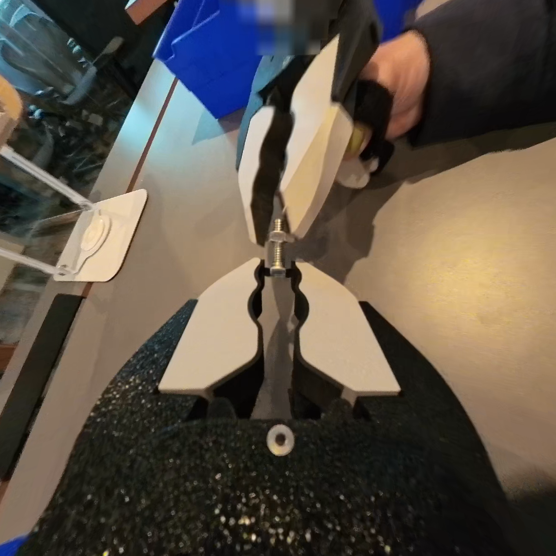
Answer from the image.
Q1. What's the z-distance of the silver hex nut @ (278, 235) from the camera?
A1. About 4.6 inches.

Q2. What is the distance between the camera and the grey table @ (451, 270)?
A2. About 6.2 inches.

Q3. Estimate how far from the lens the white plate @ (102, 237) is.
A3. About 15.6 inches.

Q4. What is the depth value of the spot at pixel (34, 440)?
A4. About 12.0 inches.

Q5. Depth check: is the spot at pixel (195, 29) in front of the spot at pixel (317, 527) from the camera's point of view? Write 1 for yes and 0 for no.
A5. 0

